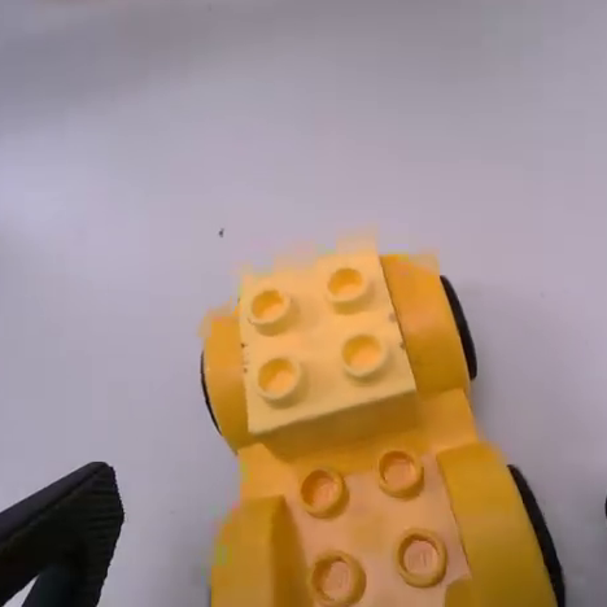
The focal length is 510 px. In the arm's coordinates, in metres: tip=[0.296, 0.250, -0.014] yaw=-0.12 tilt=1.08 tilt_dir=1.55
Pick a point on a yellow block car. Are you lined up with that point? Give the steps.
Yellow block car: at (332, 405)
Going straight down, the gripper lands at: (363, 490)
Error right in the picture ≈ -0.002 m
Error up in the picture ≈ 0.011 m
Picture right, in the arm's axes = (cos(yaw), sin(yaw)) = (cos(-0.12), sin(-0.12)) = (0.993, -0.120)
Picture up, in the arm's axes = (-sin(yaw), cos(yaw)) = (0.120, 0.993)
Move = error right * picture right + error up * picture up = -0.002 * (0.993, -0.120) + 0.011 * (0.120, 0.993) = (-0.001, 0.011) m
Target = tip + move = (0.296, 0.250) + (-0.001, 0.011) = (0.295, 0.261) m
Distance to move = sqrt((-0.001)^2 + 0.011^2) = 0.011 m
Lined up (within 0.02 m)? 0.011 < 0.02, so yes
